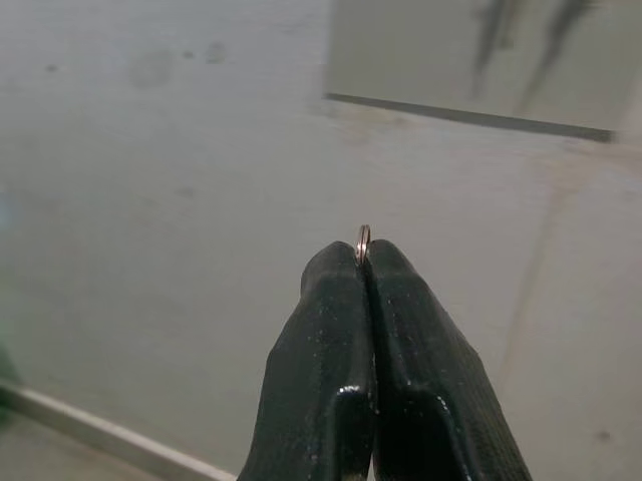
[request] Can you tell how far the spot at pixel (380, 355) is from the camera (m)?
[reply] roughly 0.064 m
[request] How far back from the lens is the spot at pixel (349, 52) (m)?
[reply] roughly 0.434 m
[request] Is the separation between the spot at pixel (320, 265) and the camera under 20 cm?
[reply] yes
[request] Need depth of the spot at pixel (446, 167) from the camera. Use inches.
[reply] roughly 17.6 in
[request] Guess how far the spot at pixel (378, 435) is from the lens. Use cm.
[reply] roughly 6.3 cm
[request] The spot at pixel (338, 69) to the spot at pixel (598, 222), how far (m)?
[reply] roughly 0.318 m
